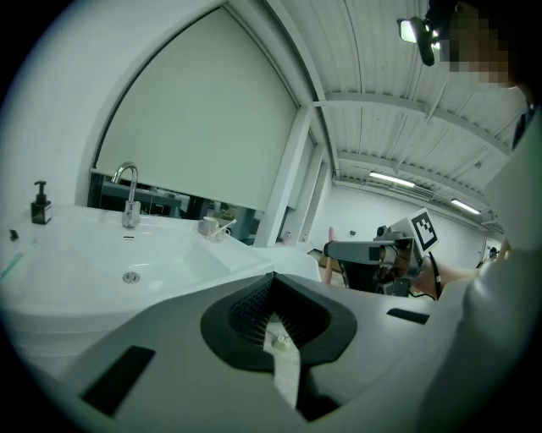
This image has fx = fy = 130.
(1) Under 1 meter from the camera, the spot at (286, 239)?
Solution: No.
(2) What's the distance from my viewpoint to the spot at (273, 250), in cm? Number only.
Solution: 158.2
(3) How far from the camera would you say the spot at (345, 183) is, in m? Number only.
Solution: 4.040
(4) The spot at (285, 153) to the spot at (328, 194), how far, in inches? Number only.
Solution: 124.5
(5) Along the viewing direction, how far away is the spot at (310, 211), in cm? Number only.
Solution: 330.9
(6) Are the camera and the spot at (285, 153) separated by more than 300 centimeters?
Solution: No.
